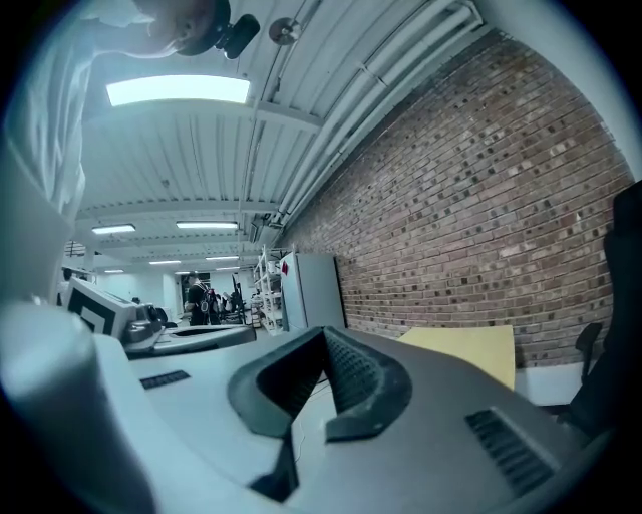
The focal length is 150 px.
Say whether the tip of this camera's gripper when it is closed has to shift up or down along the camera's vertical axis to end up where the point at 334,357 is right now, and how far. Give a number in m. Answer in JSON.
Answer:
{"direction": "down", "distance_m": 0.019}

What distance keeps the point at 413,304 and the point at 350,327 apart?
928mm

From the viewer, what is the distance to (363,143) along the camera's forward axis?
1396mm

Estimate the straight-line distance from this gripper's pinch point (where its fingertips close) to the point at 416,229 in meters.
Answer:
1.195

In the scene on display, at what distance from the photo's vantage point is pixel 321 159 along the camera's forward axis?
5.268ft

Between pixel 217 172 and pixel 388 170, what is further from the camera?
pixel 217 172

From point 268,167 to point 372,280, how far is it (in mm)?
2114

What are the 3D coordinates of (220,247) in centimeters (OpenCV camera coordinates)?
(-268.6, -9.1, 347.3)

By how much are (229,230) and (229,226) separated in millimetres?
668

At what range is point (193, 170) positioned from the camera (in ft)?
5.235

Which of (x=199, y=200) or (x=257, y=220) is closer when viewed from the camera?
(x=199, y=200)

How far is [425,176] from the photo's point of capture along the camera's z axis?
3.019 feet

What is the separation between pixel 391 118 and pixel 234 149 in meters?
1.834

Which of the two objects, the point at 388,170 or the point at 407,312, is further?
the point at 388,170

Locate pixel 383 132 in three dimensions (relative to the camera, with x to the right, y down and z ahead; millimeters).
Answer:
(578, -1140, 1164)

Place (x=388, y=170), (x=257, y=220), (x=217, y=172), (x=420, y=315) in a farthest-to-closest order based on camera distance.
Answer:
(x=257, y=220)
(x=217, y=172)
(x=388, y=170)
(x=420, y=315)

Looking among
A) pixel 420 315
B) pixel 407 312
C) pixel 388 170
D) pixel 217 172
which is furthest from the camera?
pixel 217 172

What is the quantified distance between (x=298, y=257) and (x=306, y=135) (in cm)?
152.3

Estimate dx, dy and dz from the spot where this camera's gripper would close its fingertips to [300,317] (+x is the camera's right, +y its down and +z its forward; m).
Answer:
(-0.240, 0.667, 1.426)

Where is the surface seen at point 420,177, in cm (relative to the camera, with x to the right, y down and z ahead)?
(73.5, -55.7, 95.4)

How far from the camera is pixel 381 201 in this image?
129.5 cm

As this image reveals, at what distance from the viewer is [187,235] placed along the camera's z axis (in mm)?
2981

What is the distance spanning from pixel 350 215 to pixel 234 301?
12.440 ft

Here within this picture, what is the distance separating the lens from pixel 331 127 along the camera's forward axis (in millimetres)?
1191

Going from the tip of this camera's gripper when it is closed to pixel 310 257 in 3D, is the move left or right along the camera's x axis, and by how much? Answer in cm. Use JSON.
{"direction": "left", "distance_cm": 14.2}

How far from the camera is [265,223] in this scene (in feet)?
10.985

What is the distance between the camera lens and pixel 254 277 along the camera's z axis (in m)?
3.534
